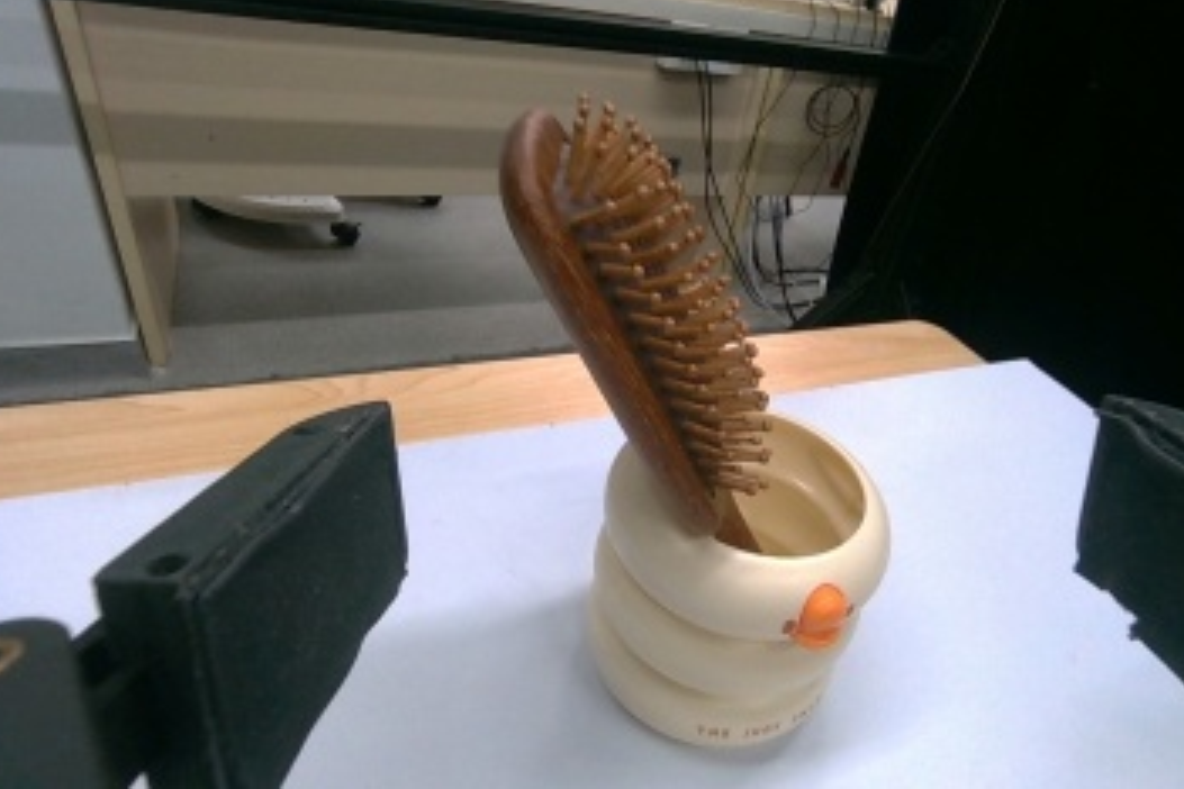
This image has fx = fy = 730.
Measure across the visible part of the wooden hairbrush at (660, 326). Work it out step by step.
Physical size ~ 11.8 cm
Opposite edges: (542, 112), (751, 490)
Size in the image = sqrt((751 - 542)**2 + (490 - 112)**2) = 432 px
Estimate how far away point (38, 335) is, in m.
1.211
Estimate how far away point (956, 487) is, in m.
0.434
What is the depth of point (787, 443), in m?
0.287
